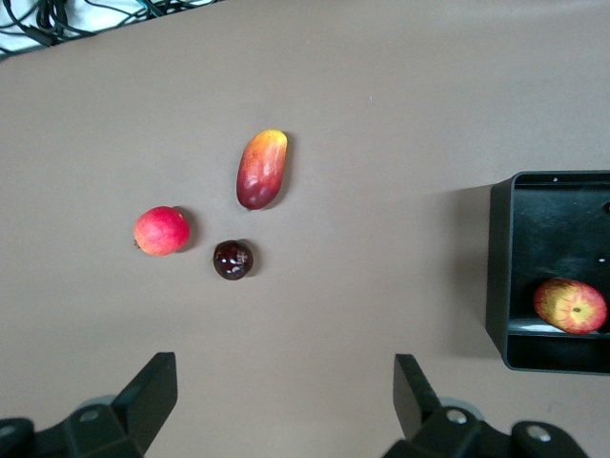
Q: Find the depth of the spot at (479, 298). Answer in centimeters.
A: Roughly 54.6cm.
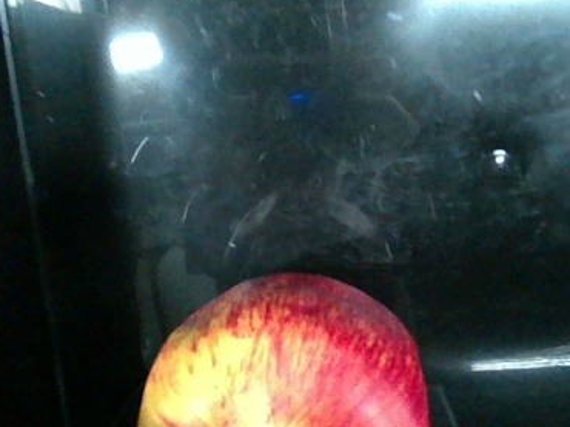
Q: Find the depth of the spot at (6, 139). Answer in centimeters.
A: Roughly 18.1cm.
